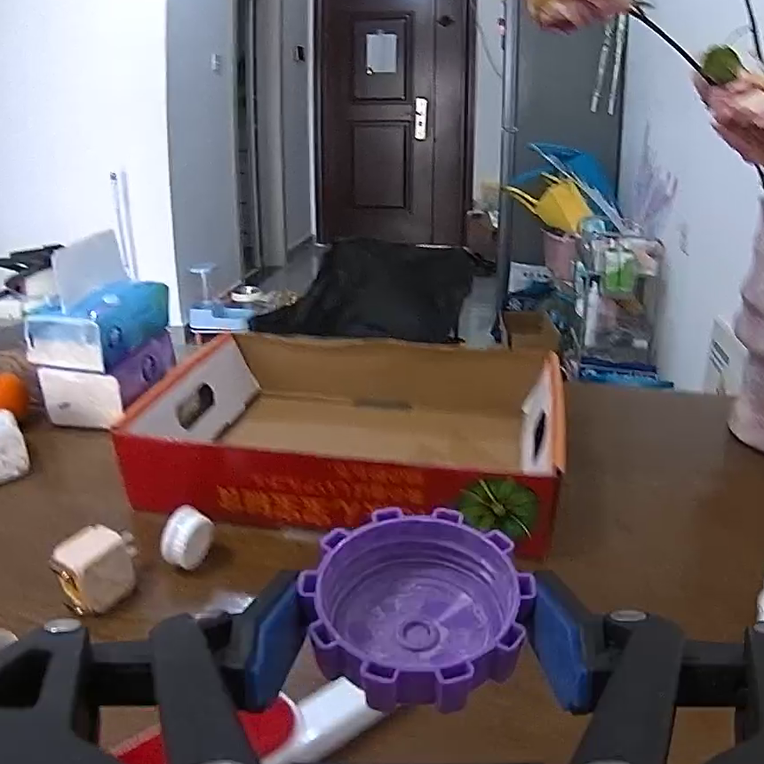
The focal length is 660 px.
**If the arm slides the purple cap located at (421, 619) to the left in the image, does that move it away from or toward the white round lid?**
toward

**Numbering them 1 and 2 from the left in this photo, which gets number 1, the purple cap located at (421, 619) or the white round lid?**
the white round lid

